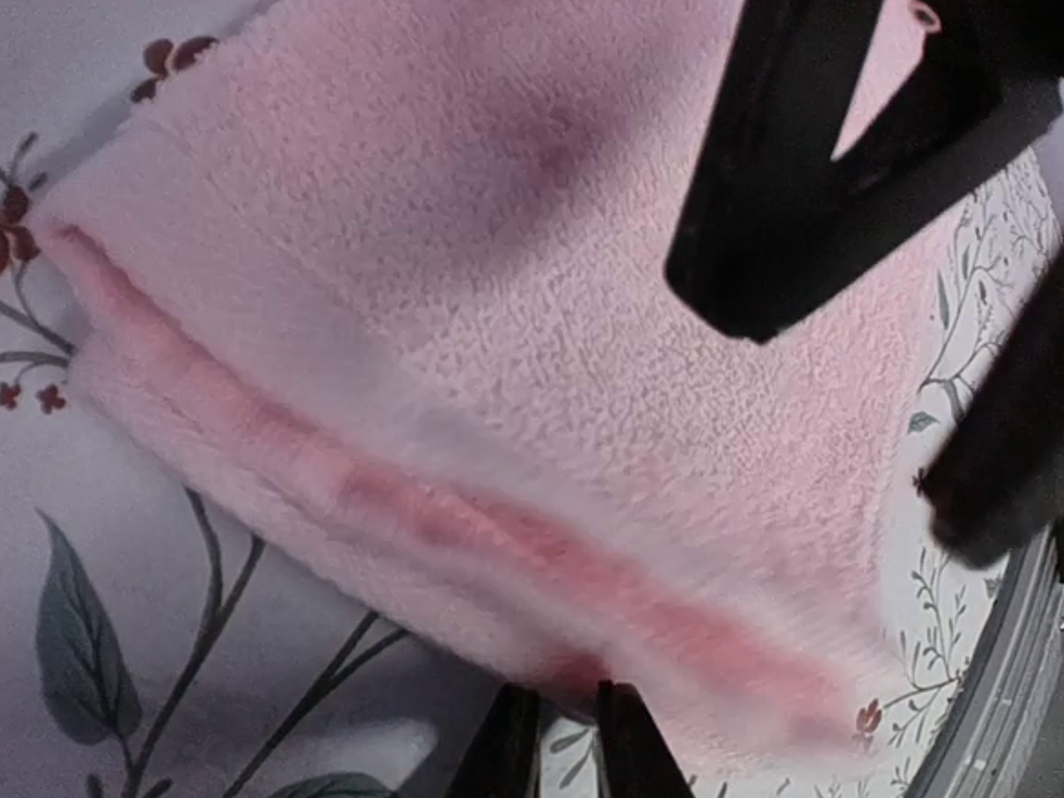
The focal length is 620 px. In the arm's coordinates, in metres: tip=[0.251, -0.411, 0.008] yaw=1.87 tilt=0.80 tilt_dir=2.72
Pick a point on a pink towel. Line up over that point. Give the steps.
Pink towel: at (363, 257)
Going straight down, the gripper lands at: (568, 708)
Offset right in the image ≈ -0.036 m
Offset up in the image ≈ 0.068 m
Image right, in the arm's axes = (cos(yaw), sin(yaw)) = (cos(1.87), sin(1.87)) = (-0.295, 0.956)
Image up, in the arm's axes = (-sin(yaw), cos(yaw)) = (-0.956, -0.295)
Move = offset right × image right + offset up × image up = -0.036 × (-0.295, 0.956) + 0.068 × (-0.956, -0.295) = (-0.054, -0.054) m
Target = tip + move = (0.251, -0.411) + (-0.054, -0.054) = (0.197, -0.465) m
Length of the move = √((-0.054)² + (-0.054)²) = 0.076 m
Lined up already (within 0.02 m)? 0.076 ≥ 0.02, so no
